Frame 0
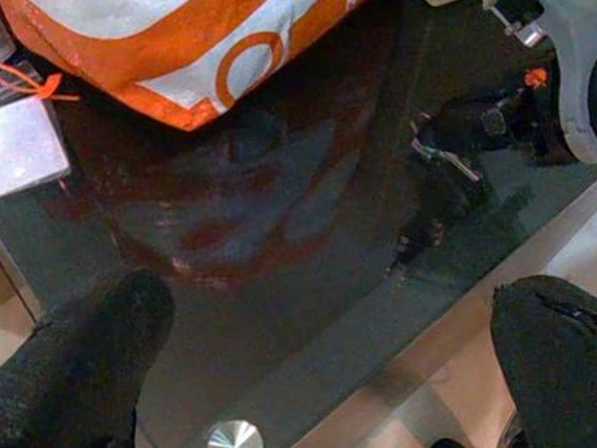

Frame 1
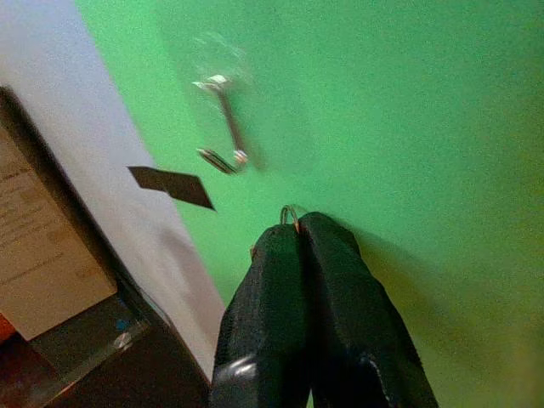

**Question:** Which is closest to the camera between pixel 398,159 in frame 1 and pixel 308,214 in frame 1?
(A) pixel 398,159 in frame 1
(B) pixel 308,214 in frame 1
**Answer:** A

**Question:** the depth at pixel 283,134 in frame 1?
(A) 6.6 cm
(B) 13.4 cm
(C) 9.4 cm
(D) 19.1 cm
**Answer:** C

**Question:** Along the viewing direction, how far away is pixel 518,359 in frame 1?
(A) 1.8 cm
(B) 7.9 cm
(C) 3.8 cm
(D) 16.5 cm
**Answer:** B

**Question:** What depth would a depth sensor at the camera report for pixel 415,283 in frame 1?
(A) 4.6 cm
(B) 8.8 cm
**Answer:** B

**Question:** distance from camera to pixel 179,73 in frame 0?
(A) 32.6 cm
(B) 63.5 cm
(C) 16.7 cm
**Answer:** A

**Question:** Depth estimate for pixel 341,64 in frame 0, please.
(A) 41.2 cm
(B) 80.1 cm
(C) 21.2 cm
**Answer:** A

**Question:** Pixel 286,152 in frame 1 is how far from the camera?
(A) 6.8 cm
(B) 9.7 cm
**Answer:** B

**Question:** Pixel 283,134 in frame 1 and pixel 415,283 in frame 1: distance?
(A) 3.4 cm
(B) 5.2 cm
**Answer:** B

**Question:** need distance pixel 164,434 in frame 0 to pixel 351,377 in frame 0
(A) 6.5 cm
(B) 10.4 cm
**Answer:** B

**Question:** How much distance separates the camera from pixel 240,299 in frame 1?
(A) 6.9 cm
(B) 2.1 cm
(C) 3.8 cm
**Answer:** A

